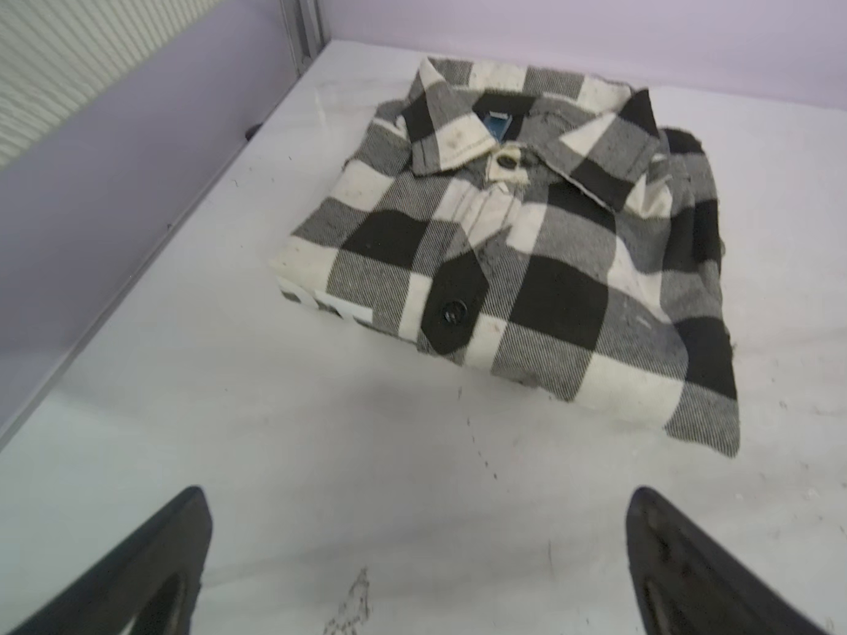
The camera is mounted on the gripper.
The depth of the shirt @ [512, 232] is 0.203 m.
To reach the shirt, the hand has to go right.
